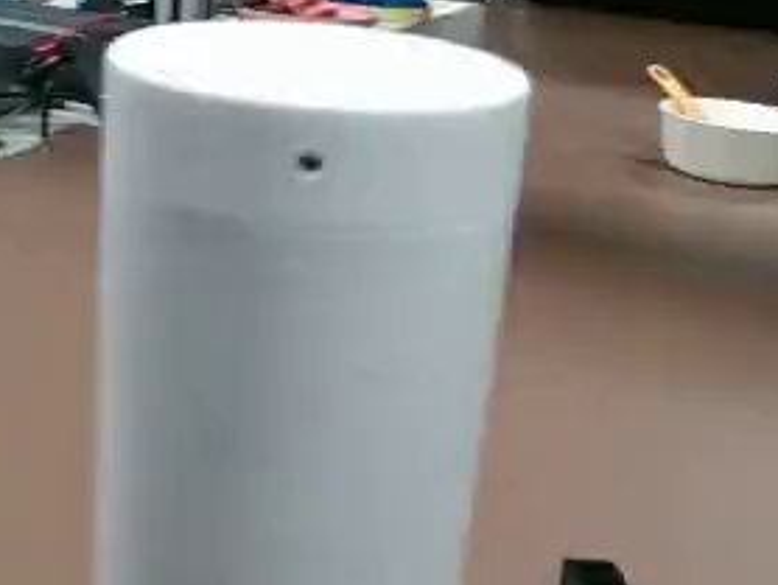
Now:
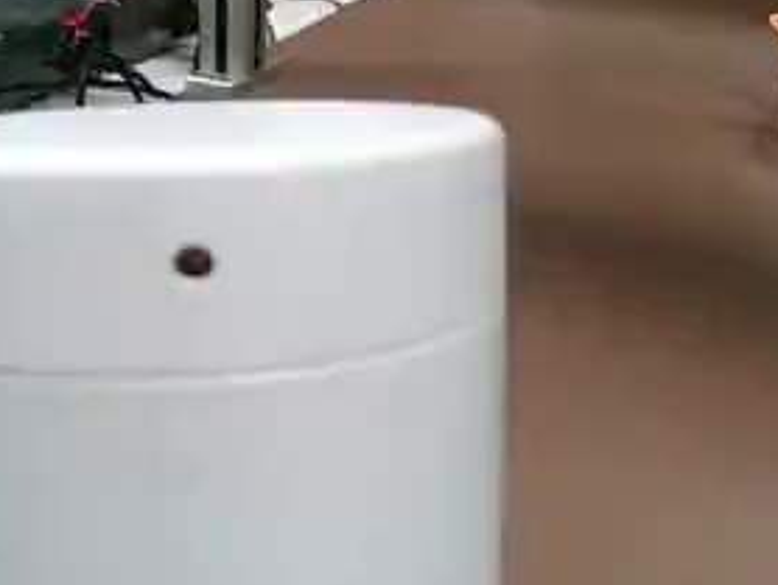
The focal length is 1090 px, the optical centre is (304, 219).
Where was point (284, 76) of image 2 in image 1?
hidden
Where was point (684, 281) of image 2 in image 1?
[555, 246]
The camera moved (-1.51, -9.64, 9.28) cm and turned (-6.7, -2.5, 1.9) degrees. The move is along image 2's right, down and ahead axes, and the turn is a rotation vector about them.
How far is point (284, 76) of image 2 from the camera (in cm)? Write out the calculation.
In image 1: hidden, so can't triangulate
Depth ≈ 84.2 cm
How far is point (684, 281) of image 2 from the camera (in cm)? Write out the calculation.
In image 1: (555, 246)
Lens distortion: small
Corrected for the turn = (555, 246) rotated by (6.7, 2.5, -1.9) degrees = (606, 109)
Parallax in y = 109 − 281 = -172 px
Pixels from centre = 109 − 219 = -110 px
Depth = (focal length × move down − pixels from centre × move ahead) / parallax = (1090 × (-9.64) − (-110) × 9.28) / (-172) = (-10507.6 − (-1020.8)) / (-172) = -9486.8 / (-172) = 55.2 cm
